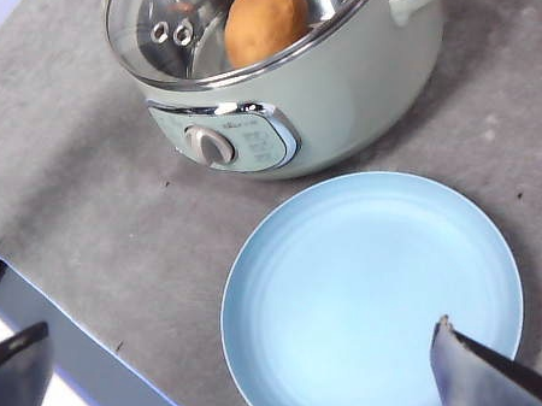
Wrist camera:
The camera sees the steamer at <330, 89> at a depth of 36.5 centimetres.
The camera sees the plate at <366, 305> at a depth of 38.1 centimetres.
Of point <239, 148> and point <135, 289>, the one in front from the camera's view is point <239, 148>.
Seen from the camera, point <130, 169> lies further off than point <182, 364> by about 13.2 centimetres.
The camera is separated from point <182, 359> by 42.1 centimetres.
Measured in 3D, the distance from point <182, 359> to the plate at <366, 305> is 15.2 centimetres.
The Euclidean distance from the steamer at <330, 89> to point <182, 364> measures 23.5 centimetres.
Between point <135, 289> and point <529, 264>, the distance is 30.9 centimetres.
